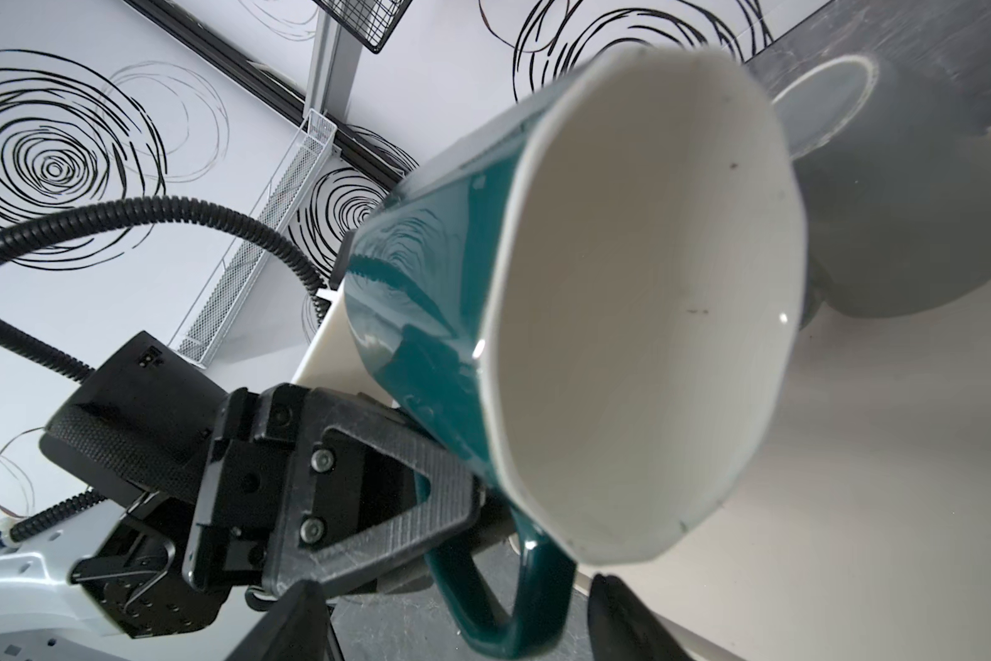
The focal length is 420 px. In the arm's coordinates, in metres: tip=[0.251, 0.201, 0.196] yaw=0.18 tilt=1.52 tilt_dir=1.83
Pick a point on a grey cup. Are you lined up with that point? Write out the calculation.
Grey cup: pixel (909, 211)
Spot straight below the gripper: (498, 614)
Gap right in the picture ~ 0.147 m
Gap up in the picture ~ 0.128 m
Picture right, in the arm's axes = (cos(yaw), sin(yaw)) = (cos(0.18), sin(0.18)) = (0.984, 0.179)
Picture up, in the arm's axes = (-sin(yaw), cos(yaw)) = (-0.179, 0.984)
Move = gap right * picture right + gap up * picture up = 0.147 * (0.984, 0.179) + 0.128 * (-0.179, 0.984) = (0.122, 0.152) m
Goal = tip + move = (0.251, 0.201) + (0.122, 0.152) = (0.373, 0.353) m
Distance to move = sqrt(0.122**2 + 0.152**2) = 0.195 m
Lined up (within 0.02 m)? 0.195 >= 0.02, so no
